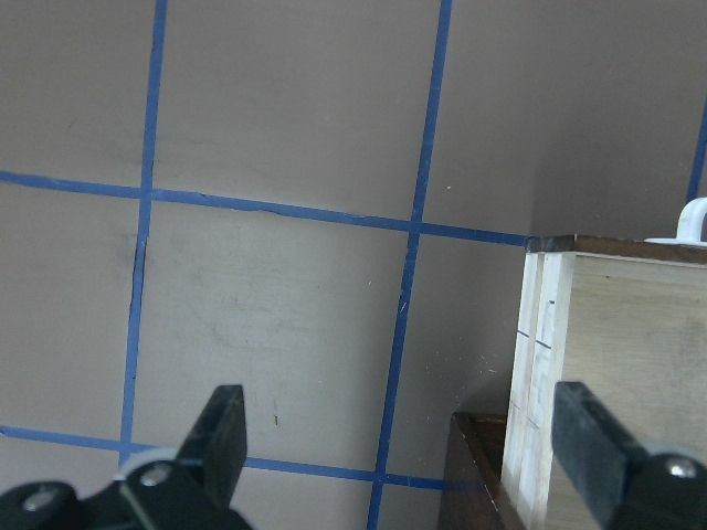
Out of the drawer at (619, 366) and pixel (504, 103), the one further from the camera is pixel (504, 103).
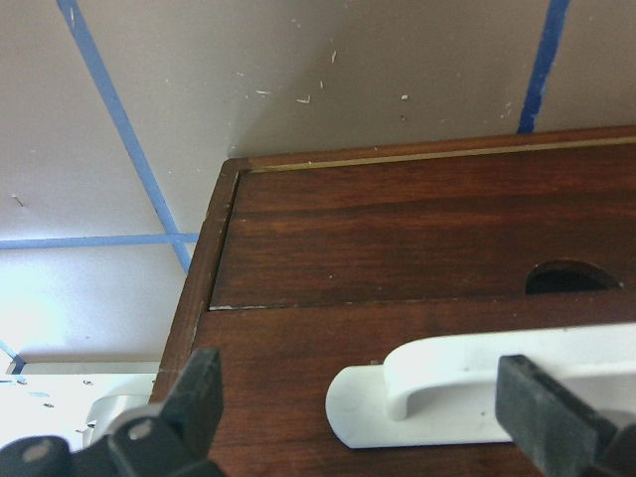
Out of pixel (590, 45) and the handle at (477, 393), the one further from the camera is pixel (590, 45).
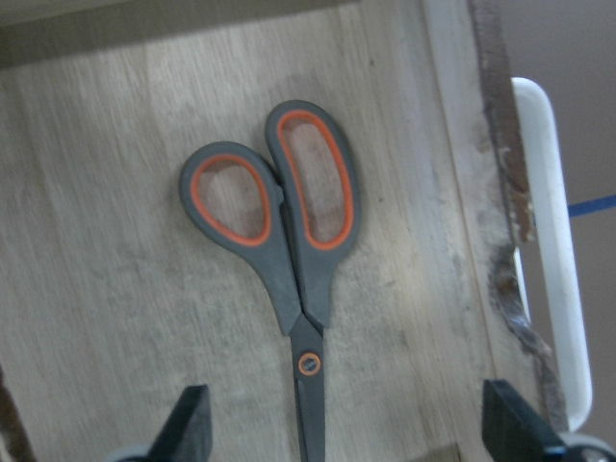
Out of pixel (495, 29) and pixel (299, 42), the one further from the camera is pixel (299, 42).
